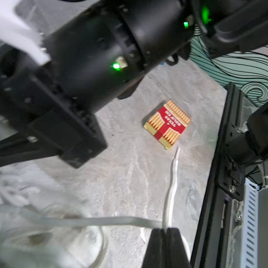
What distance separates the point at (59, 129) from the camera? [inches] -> 4.6 inches.
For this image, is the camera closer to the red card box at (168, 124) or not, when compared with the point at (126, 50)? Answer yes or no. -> No.
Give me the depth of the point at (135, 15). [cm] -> 11.8 centimeters.
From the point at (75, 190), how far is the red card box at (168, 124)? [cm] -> 19.7 centimeters.
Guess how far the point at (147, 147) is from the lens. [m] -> 0.330 meters.
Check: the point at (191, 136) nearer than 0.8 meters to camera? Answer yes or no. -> Yes.
